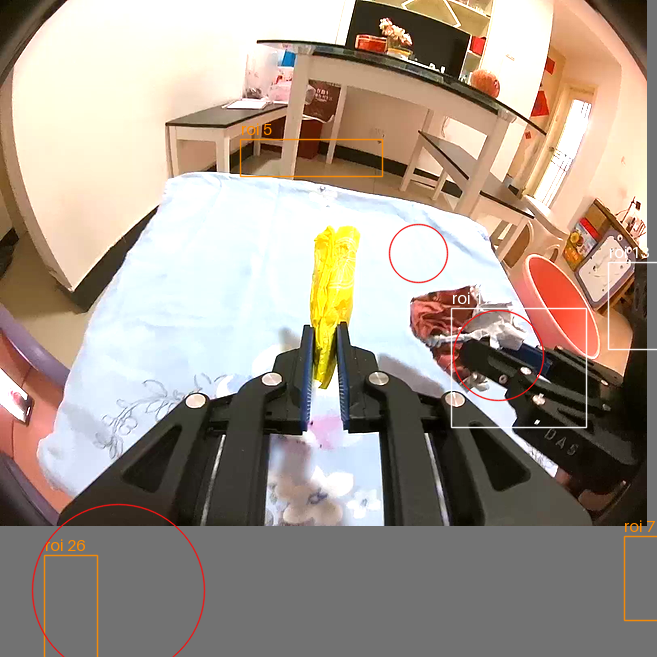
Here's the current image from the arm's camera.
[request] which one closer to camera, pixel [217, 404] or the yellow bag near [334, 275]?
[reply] Pixel [217, 404].
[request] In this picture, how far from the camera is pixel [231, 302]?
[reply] 0.210m.
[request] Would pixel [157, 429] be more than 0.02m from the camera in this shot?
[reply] Yes.
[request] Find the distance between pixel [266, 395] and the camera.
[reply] 0.067m.
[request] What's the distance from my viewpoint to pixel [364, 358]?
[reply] 0.092m.
